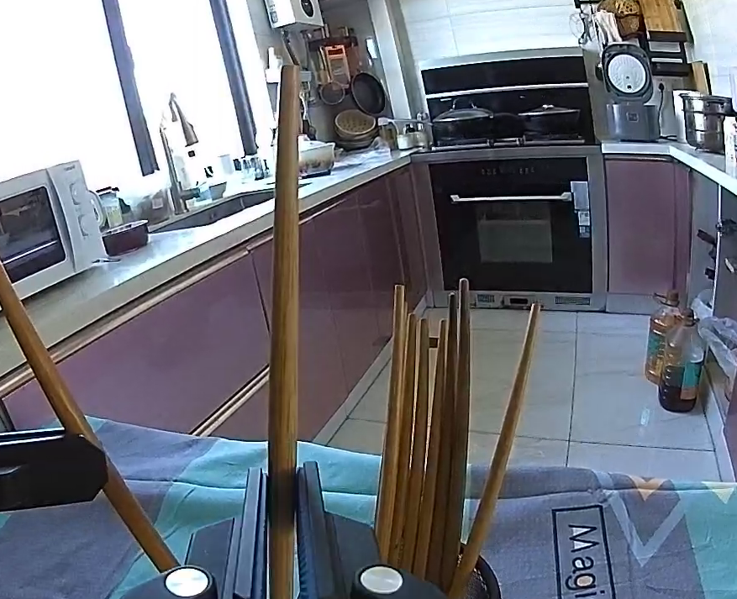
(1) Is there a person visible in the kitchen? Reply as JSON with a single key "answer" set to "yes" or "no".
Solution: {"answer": "no"}
(2) Quick one: the holder @ (480, 595) nearer the lens than the bundled chopsticks @ (429, 439)? Reply YES or NO.
Solution: YES
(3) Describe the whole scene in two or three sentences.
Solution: A gripper holds a thin wooden stick upright over a table covered with a grey and teal cloth, with more sticks standing in a dark container nearby. Behind the table is a kitchen with reddish-purple cabinets, a white microwave on the left and a stove with pans at the back. Two bottles of liquid stand on the pale tiled floor at the right.
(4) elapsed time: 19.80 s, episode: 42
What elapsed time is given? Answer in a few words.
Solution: 19.80 s
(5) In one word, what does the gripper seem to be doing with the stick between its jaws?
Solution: Holding
